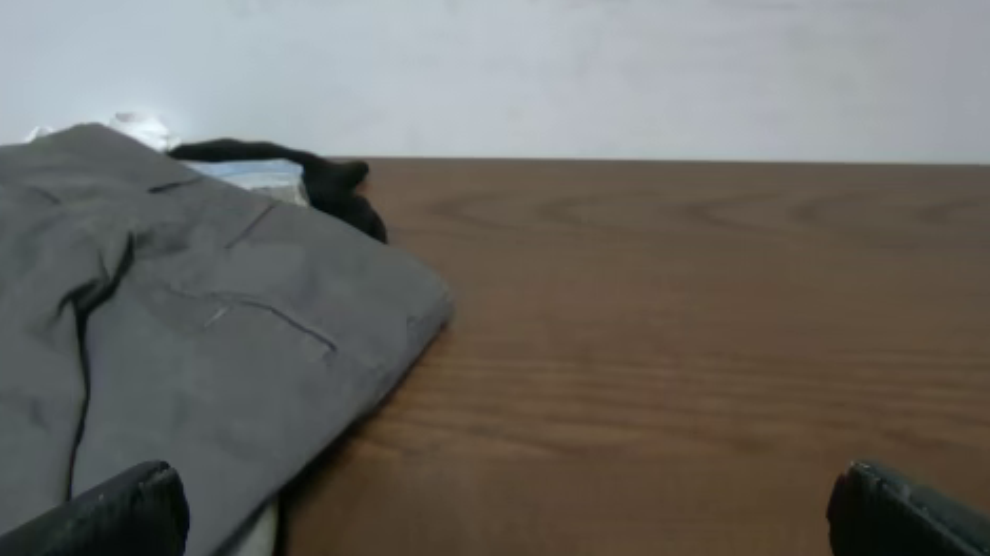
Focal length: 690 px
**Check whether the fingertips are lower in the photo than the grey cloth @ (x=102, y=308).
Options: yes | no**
yes

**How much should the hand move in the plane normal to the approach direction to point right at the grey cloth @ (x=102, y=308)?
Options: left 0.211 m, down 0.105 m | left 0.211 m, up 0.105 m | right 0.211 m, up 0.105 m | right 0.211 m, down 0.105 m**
left 0.211 m, down 0.105 m

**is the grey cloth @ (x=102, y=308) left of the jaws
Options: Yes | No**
Yes

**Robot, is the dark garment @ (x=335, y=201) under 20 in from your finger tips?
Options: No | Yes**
Yes

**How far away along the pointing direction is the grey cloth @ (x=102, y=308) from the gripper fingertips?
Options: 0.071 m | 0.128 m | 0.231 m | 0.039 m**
0.231 m

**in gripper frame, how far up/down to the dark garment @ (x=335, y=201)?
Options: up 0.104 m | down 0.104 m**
down 0.104 m

